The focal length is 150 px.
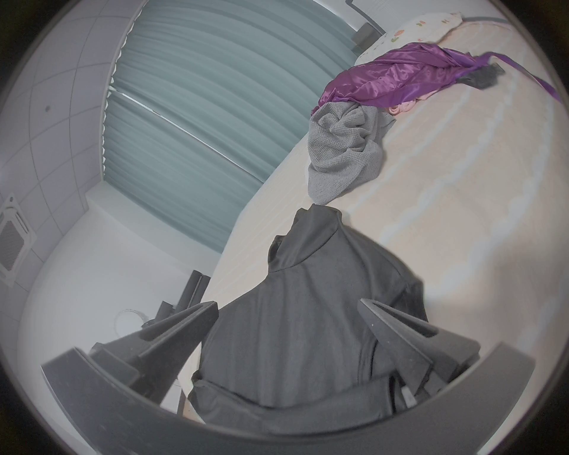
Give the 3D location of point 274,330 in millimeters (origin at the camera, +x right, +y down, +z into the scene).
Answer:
(-15, 156, 206)

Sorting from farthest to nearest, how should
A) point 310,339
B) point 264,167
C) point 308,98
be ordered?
point 264,167 → point 308,98 → point 310,339

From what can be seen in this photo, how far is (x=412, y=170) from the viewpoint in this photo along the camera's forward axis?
15.5cm

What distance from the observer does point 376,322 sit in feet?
0.209

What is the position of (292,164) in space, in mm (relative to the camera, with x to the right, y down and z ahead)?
(43, -298, 700)

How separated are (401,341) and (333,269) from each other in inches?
5.75

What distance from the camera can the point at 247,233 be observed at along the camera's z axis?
719 millimetres

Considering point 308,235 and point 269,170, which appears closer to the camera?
point 308,235

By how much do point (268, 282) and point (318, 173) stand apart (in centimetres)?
23.4

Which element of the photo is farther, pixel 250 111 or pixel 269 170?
pixel 269 170

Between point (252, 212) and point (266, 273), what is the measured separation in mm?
606

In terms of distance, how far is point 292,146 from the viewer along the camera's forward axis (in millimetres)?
1346

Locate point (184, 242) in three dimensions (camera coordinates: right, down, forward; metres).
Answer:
(-1.627, 0.241, 2.240)

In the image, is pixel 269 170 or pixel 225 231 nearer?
pixel 269 170

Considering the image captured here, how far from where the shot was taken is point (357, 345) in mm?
109

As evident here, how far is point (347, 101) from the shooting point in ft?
0.755

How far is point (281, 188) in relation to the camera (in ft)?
2.044

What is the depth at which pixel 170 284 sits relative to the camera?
1862mm

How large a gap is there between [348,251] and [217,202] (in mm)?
1930

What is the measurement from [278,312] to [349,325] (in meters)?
0.126

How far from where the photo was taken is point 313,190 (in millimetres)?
307

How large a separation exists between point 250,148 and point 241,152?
0.341ft

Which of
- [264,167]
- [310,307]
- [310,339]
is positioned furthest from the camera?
[264,167]
